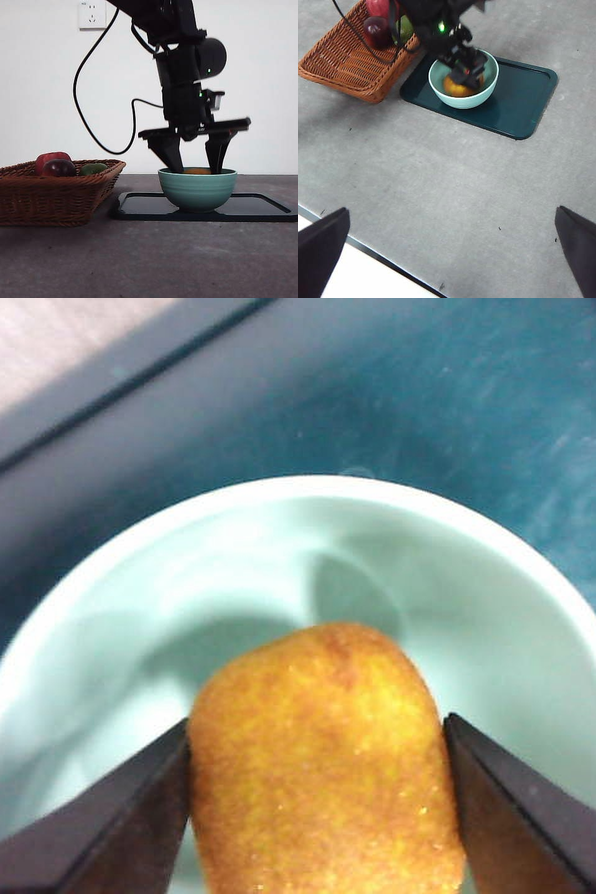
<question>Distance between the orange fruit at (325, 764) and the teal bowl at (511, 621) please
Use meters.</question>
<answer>0.070 m</answer>
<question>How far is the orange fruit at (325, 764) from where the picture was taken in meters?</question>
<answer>0.101 m</answer>
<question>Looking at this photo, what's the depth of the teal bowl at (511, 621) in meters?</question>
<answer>0.143 m</answer>
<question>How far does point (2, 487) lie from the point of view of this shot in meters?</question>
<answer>0.157 m</answer>
